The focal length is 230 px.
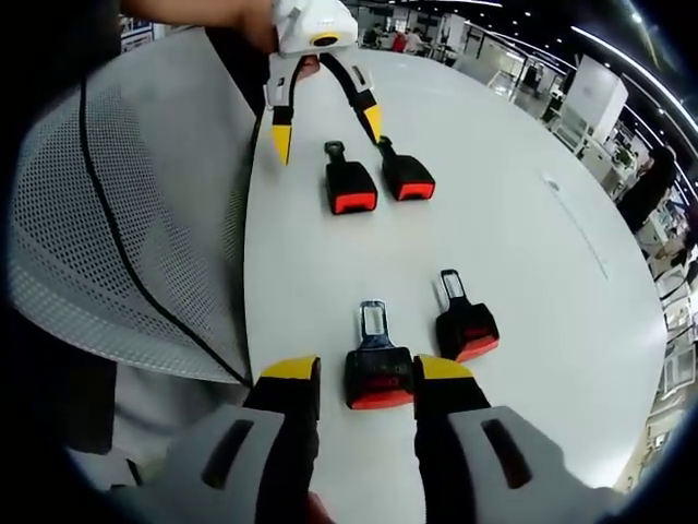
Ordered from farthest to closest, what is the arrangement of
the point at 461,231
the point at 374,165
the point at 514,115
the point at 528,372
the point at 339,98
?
the point at 514,115 > the point at 339,98 > the point at 374,165 > the point at 461,231 > the point at 528,372

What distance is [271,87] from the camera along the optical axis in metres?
0.18

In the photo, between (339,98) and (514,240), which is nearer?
(514,240)

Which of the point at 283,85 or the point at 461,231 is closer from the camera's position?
the point at 283,85

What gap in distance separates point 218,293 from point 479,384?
25.7 cm

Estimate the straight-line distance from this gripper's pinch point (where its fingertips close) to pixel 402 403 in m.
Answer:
0.06

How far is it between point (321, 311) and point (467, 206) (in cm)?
24.7

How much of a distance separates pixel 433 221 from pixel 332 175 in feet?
0.44

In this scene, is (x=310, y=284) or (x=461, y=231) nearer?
(x=310, y=284)

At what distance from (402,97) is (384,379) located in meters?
0.63

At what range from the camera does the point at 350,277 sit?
0.715ft

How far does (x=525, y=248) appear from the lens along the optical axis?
274mm

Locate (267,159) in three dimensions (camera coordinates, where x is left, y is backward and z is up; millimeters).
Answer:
(133, -305, 153)

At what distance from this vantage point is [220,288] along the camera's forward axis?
7.49 inches

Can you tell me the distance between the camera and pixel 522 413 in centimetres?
15.4

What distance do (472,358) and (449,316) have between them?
0.05 m

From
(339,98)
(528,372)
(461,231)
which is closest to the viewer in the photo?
(528,372)

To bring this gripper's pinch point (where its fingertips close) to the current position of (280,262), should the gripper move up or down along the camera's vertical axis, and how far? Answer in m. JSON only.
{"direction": "up", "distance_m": 0.062}

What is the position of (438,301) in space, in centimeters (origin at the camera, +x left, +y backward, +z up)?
(-8.0, -21.4, -3.8)

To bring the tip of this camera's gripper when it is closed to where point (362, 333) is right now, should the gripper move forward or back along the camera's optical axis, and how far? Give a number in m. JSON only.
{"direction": "forward", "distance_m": 0.061}

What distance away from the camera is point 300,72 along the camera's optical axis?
0.20 metres

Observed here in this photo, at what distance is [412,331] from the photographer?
19.6 centimetres

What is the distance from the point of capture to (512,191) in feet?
1.15

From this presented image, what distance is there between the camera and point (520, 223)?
11.95 inches

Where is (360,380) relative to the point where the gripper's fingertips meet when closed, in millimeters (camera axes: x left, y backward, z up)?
(1, -23, -21)

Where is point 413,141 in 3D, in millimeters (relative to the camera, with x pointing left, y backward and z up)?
(-104, -372, 220)

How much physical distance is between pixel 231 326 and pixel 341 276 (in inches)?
4.48
